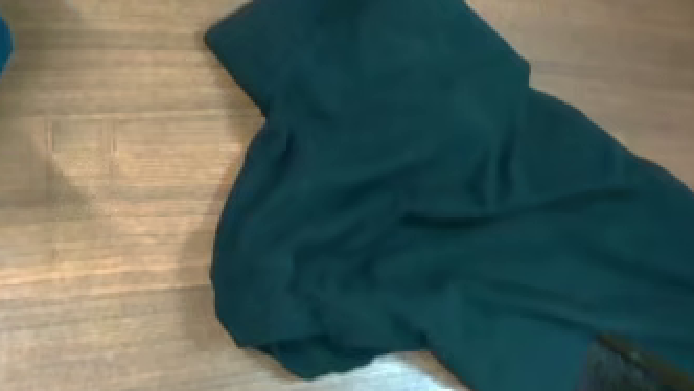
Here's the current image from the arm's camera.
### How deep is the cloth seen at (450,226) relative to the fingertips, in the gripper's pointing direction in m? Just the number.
0.324

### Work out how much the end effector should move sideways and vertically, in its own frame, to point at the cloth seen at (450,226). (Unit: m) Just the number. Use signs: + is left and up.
[-0.137, -0.199]

